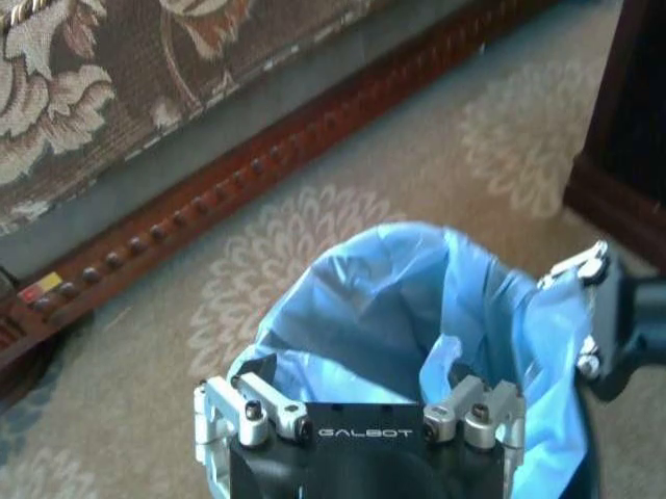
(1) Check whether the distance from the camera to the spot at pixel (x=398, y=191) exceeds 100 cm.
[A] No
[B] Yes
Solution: [A] No
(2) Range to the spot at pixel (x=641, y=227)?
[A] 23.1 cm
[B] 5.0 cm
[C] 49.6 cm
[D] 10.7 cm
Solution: [C] 49.6 cm
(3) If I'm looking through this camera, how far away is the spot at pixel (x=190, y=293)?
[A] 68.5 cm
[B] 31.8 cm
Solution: [A] 68.5 cm
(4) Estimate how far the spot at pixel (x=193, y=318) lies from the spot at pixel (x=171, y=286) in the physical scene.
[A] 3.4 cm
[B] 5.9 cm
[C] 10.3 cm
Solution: [C] 10.3 cm
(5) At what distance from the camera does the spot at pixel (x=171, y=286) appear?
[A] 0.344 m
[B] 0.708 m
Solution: [B] 0.708 m
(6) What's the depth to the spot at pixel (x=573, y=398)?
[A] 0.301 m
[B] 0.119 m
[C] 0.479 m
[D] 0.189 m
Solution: [D] 0.189 m
